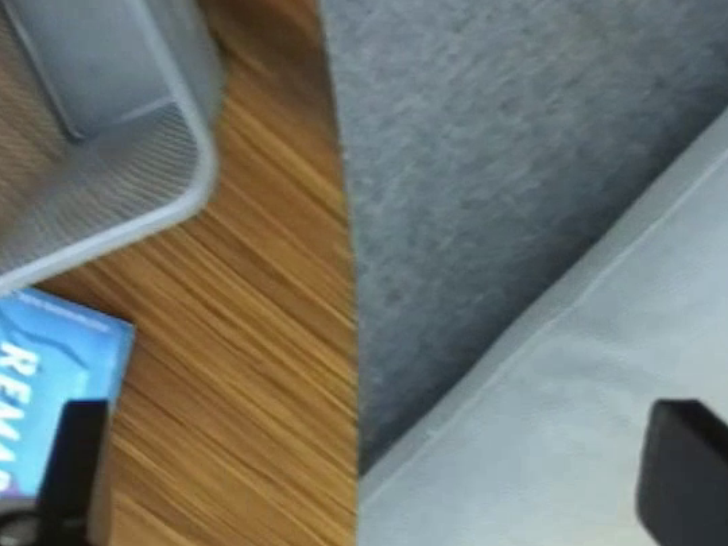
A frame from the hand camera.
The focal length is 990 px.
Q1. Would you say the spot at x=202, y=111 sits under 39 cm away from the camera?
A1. yes

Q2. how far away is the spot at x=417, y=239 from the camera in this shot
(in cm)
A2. Somewhere near 92.0 cm.

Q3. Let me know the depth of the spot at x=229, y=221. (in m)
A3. I'd say 0.376 m.

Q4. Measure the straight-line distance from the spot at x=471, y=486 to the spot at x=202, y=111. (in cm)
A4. 62.7 cm

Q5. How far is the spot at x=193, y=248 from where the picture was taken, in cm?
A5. It's 38.0 cm away.

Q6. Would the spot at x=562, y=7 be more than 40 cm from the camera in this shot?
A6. yes

